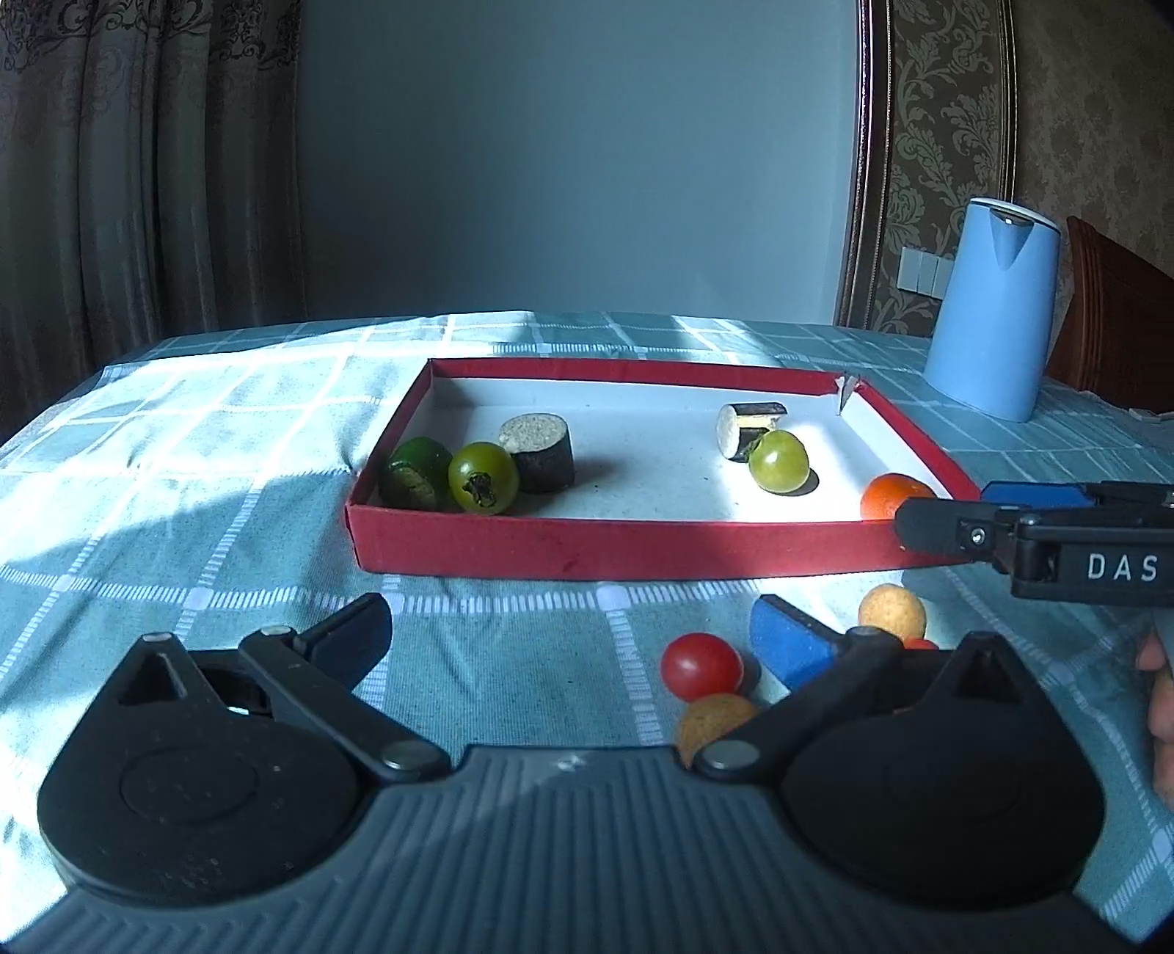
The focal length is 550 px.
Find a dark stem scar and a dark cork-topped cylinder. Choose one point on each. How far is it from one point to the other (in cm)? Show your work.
Dark stem scar: at (483, 478), depth ≈ 23.9 cm
Dark cork-topped cylinder: at (538, 452), depth ≈ 26.0 cm
Difference in the image plane ≈ 2.6 cm
Depth difference = 26.0 - 23.9 = 2.1 cm
Distance = √(difference in the image plane² + depth difference²) = √(2.6² + 2.1²) = 3.3 cm
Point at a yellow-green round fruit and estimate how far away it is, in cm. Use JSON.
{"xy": [780, 461], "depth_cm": 28.0}
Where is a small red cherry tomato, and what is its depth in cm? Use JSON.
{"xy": [701, 666], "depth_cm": 16.3}
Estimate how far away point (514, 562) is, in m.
0.215
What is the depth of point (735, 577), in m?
0.226
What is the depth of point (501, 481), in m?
0.246
